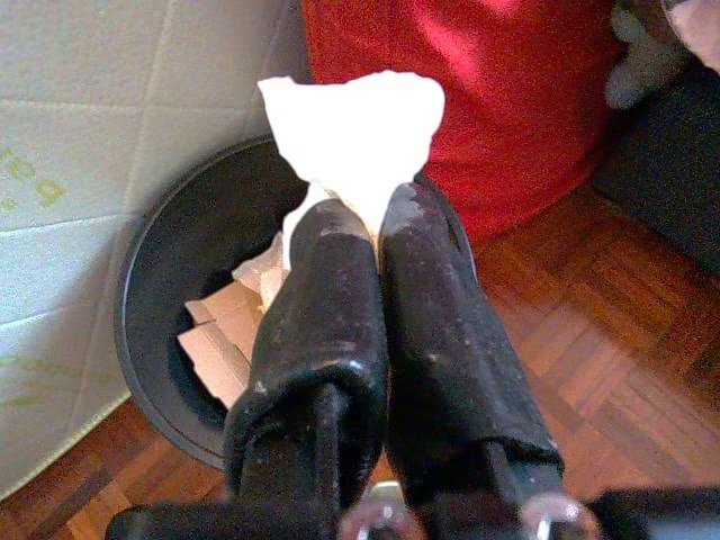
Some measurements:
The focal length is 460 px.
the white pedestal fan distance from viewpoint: not in frame
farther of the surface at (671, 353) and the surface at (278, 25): the surface at (671, 353)
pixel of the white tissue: (351, 133)
